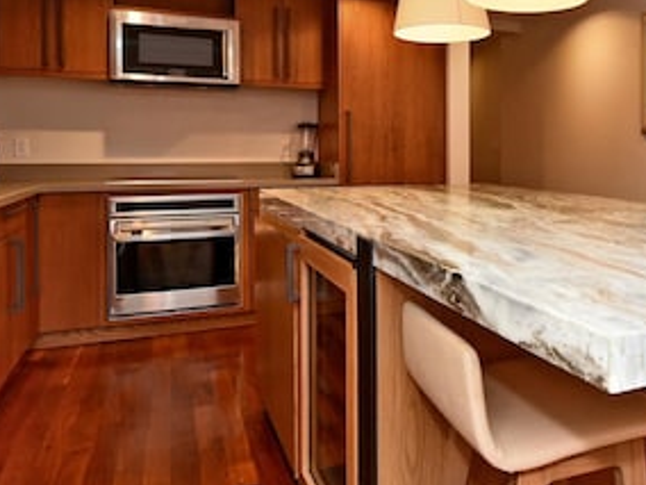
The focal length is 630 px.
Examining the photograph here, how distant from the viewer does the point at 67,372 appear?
3538mm

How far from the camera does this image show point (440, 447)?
4.56ft

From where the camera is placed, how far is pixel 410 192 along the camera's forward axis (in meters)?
2.48

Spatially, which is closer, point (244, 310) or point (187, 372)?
point (187, 372)

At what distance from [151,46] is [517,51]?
9.39ft

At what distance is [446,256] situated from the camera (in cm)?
102

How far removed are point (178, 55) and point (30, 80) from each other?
93 cm

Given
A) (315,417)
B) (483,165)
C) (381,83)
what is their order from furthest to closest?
(483,165) → (381,83) → (315,417)

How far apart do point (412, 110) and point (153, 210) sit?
5.52 feet

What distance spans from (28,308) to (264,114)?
186 cm

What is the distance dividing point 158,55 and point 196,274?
1341mm

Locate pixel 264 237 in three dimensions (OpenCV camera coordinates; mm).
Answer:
(-192, -29, 2461)

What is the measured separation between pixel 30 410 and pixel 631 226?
2613mm

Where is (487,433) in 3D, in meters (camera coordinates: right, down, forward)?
(0.25, 0.28, 0.95)

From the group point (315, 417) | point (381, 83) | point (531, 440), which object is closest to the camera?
point (531, 440)

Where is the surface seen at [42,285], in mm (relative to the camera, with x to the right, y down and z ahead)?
(-1419, 189, 3801)

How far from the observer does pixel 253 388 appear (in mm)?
3147

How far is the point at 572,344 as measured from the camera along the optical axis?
2.10 feet

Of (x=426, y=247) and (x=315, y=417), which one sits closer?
(x=426, y=247)

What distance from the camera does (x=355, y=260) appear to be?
4.41 ft

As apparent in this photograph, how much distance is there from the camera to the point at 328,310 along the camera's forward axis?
1690 millimetres

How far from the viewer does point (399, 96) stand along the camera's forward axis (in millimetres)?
4087

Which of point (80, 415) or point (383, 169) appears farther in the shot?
point (383, 169)
